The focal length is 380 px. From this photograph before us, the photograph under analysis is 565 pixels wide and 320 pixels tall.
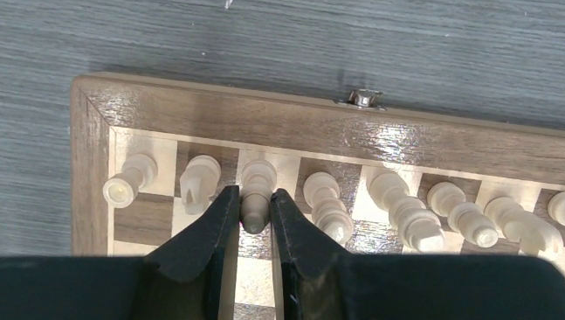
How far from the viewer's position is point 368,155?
0.616 ft

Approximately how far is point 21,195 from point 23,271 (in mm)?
226

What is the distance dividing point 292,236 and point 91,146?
13.4 centimetres

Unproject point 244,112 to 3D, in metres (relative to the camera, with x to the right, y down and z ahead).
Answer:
(-0.018, -0.023, 0.179)

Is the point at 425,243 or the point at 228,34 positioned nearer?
the point at 425,243

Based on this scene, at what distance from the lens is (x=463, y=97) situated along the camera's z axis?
0.206 m

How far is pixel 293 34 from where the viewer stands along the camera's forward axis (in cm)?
19.3

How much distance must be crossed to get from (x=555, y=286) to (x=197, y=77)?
18.6cm

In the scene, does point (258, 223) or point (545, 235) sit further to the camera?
point (545, 235)

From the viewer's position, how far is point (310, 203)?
0.181m

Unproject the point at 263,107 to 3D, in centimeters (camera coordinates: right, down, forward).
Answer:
(-0.9, -2.5, 17.9)

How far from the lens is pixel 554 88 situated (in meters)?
0.206

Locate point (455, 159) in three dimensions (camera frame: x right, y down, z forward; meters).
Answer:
(0.085, 0.000, 0.190)

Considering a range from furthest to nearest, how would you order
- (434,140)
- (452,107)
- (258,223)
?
(452,107)
(434,140)
(258,223)

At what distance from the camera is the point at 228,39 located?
7.57 inches

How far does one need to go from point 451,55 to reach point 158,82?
0.150m

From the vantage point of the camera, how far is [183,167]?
7.35 inches

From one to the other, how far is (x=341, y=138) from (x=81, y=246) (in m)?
0.148

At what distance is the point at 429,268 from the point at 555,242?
165mm

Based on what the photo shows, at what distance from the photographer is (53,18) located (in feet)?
0.609

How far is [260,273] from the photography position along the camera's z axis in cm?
20.6

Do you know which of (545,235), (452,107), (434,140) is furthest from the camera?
(452,107)

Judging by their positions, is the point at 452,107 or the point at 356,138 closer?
the point at 356,138
